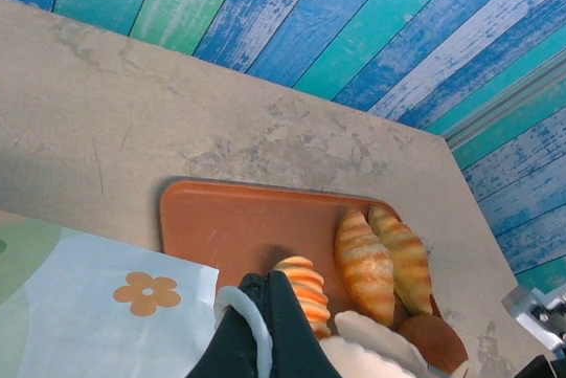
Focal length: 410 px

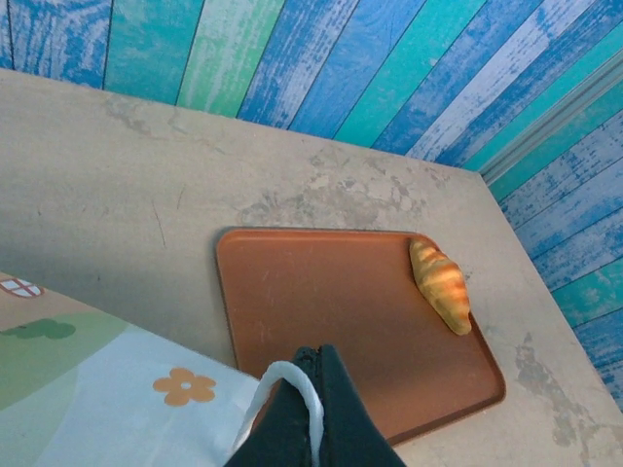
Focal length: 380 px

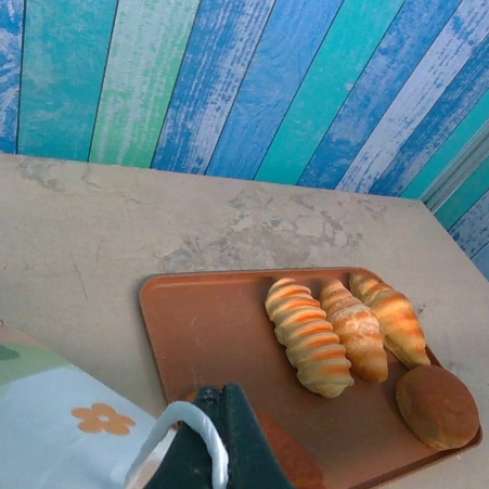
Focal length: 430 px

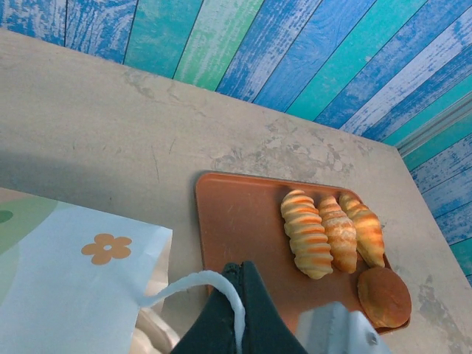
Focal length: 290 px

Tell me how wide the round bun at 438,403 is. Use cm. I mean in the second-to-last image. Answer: Just about 8.3 cm.
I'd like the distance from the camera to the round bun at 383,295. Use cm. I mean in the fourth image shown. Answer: Approximately 45.0 cm.
